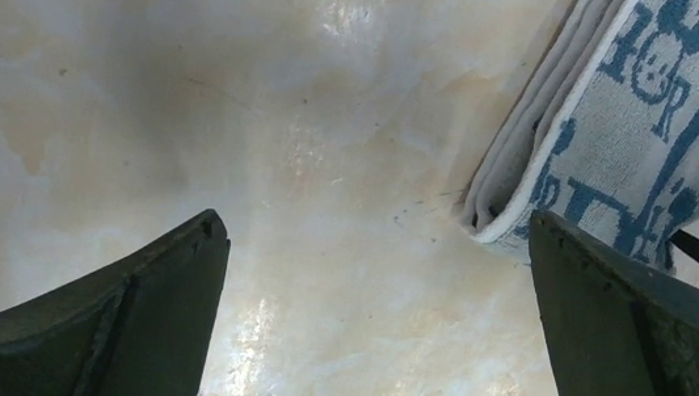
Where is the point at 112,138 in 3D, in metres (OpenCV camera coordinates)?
(-0.062, -0.016, 0.150)

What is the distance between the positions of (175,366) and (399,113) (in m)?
0.101

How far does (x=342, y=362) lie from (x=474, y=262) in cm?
6.5

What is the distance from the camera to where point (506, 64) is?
186mm

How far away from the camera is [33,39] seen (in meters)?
0.132

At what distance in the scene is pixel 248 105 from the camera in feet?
0.523

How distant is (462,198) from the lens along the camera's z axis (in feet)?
0.682

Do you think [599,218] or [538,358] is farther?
[538,358]

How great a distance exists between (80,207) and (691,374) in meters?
0.145

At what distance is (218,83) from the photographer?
15.3cm

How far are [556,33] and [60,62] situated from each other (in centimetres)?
15.1

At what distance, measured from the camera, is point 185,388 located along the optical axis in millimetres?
123

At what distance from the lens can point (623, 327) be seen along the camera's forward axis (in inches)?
3.68

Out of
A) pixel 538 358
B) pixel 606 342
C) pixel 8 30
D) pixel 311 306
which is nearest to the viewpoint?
pixel 606 342

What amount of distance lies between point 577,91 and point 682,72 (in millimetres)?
49

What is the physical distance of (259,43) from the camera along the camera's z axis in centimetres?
15.2

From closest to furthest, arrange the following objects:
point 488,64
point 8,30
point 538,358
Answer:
point 8,30 → point 488,64 → point 538,358

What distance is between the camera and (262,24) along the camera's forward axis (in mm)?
149

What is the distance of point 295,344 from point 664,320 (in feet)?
0.496

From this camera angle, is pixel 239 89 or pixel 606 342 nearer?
pixel 606 342

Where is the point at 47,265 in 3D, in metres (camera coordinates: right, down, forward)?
(-0.083, 0.018, 0.162)

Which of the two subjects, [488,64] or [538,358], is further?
[538,358]

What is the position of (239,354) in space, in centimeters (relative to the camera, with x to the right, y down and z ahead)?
(-3.8, 5.4, 20.4)
